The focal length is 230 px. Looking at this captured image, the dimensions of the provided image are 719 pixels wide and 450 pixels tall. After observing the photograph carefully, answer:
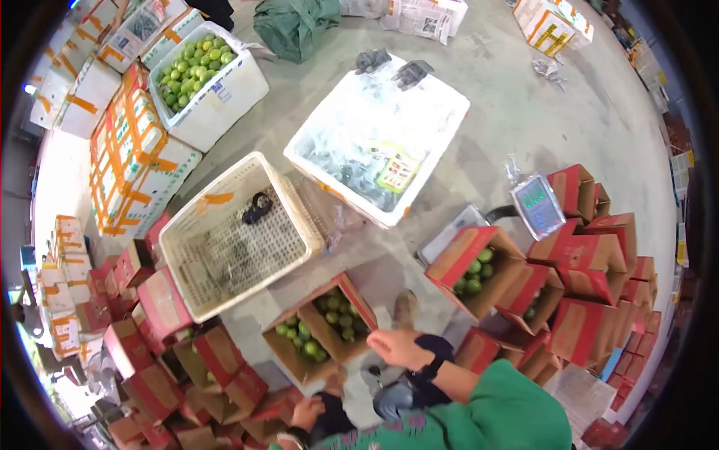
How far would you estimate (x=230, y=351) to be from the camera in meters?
0.875

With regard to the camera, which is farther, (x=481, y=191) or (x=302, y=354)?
(x=481, y=191)

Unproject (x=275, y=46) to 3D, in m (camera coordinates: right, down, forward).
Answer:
(-0.447, -0.998, 1.008)

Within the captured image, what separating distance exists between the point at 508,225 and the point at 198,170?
1667 millimetres

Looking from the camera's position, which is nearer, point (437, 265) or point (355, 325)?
point (437, 265)

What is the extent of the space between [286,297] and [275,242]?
249 millimetres

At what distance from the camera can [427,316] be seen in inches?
36.64

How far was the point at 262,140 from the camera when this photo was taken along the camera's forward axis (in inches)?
40.52

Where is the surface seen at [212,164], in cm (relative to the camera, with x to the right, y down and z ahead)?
(-74.8, -29.0, 104.2)

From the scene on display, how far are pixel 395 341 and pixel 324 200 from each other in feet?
2.256

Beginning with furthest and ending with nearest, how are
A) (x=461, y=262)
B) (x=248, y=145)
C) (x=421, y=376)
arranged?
(x=248, y=145), (x=461, y=262), (x=421, y=376)

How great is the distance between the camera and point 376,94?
77.5 centimetres

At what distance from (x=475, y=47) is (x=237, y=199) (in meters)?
1.618

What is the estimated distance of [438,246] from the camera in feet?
2.926

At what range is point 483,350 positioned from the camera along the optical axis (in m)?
0.720

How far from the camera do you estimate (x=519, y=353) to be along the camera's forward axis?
635 millimetres

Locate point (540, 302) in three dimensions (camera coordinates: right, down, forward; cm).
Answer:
(82.4, 36.5, 71.2)

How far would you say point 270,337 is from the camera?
0.740 metres

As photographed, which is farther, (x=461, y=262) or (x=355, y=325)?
(x=355, y=325)

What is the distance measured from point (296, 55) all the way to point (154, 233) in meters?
1.190

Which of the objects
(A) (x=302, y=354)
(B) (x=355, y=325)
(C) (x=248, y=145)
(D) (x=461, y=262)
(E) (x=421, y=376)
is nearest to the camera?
(E) (x=421, y=376)

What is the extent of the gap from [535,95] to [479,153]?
27.02 inches

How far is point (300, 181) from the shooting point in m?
1.012
